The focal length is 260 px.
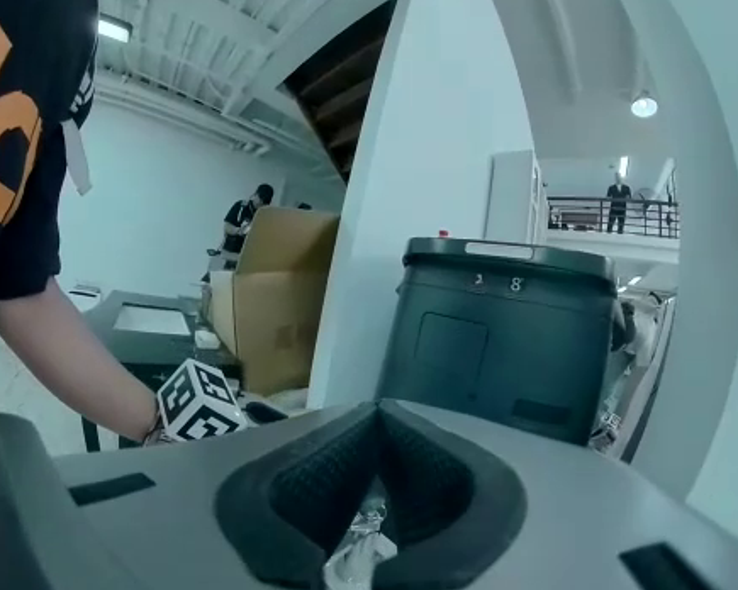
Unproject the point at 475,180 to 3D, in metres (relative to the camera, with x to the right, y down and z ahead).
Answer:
(0.617, -0.658, 1.314)

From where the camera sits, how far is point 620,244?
138.29 inches

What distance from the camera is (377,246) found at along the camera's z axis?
851mm

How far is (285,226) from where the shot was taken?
29.13 inches

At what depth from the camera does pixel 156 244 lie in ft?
8.61

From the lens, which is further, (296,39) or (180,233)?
(180,233)

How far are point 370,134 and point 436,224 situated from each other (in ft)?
1.61

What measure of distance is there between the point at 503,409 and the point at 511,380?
0.213 ft

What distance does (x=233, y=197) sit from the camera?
3.16 meters

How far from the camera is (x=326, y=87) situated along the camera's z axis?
175.5 centimetres

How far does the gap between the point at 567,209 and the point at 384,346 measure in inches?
224.28

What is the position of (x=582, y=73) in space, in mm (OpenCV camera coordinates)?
(3370, -3446, 2380)

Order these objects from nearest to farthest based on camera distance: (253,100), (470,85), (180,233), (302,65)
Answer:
(470,85)
(302,65)
(253,100)
(180,233)

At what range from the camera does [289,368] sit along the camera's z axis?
37.95 inches

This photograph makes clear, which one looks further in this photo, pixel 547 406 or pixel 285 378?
pixel 285 378

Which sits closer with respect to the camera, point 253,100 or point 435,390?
point 435,390

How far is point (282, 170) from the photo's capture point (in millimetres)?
3513

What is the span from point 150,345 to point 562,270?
115.6 cm

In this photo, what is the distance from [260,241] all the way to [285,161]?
3.50 m

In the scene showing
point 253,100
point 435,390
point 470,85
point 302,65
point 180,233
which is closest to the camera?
point 435,390

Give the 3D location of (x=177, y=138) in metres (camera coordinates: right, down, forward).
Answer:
(-2.479, -1.930, 2.484)

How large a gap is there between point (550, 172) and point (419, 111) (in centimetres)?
522.9

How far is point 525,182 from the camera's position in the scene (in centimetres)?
132.1
